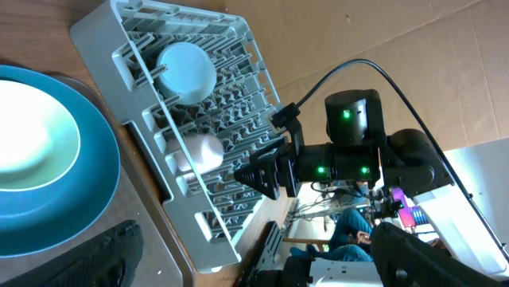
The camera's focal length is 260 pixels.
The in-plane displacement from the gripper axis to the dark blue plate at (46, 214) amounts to 251 millimetres to the left and 138 millimetres down.
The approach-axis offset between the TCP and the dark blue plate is 166 millimetres.
